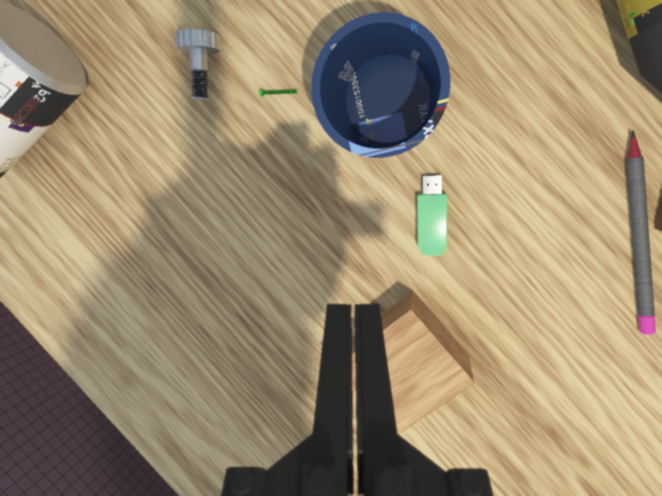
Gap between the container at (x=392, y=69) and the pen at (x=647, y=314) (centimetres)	11.5 cm
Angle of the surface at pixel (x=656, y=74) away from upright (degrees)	9 deg
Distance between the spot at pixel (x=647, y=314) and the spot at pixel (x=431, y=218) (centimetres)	14.7 cm
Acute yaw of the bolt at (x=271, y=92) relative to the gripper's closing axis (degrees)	1 deg
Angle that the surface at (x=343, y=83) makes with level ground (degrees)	84 deg
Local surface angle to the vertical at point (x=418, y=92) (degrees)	90 deg
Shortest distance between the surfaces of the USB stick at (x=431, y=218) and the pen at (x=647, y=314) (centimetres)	10.7 cm
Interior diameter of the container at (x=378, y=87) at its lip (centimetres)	6.5 cm
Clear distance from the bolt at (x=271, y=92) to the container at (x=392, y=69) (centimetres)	2.8 cm
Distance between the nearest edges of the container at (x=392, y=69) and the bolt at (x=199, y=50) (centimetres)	8.1 cm
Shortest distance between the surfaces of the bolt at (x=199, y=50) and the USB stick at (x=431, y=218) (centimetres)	15.3 cm
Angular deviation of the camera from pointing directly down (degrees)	16 deg
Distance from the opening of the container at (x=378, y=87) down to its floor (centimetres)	5.8 cm
